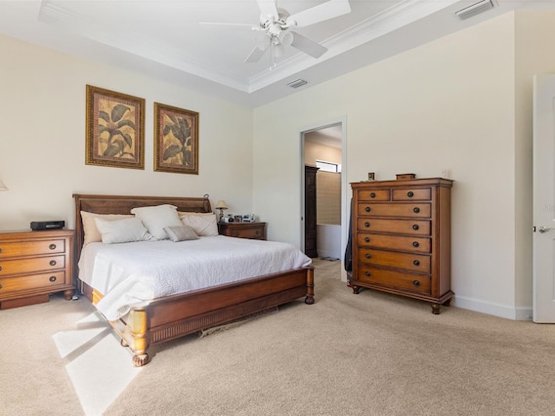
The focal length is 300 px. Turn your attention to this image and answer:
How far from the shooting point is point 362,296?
3.72 meters

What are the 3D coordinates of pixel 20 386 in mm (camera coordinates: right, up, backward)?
(-1544, -1069, -1746)

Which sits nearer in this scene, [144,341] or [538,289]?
[144,341]

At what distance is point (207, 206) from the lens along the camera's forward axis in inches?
200

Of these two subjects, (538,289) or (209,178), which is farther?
(209,178)

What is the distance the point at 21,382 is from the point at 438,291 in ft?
11.4

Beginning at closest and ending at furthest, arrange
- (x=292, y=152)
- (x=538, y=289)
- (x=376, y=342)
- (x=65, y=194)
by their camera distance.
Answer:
(x=376, y=342) → (x=538, y=289) → (x=65, y=194) → (x=292, y=152)

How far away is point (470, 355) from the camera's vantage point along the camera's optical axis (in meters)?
2.25

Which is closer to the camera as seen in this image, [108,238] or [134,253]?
[134,253]

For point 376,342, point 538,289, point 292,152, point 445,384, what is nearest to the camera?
point 445,384

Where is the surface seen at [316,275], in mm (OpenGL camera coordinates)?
(604, -1073, -4794)

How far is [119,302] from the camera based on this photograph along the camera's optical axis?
2.18 meters

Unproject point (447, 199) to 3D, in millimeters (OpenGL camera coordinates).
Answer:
(1832, 91, -3342)

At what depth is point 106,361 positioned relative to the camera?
2.07 meters

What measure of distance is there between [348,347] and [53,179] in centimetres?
389

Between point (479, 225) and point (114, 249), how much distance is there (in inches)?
148

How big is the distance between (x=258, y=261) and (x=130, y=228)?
1722mm

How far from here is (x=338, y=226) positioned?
21.8ft

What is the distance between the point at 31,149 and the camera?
3.51 m

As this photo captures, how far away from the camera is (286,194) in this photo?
5.37 metres

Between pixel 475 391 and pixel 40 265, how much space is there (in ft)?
13.2

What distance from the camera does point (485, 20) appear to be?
321 cm

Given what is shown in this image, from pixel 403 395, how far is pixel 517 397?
2.11 feet
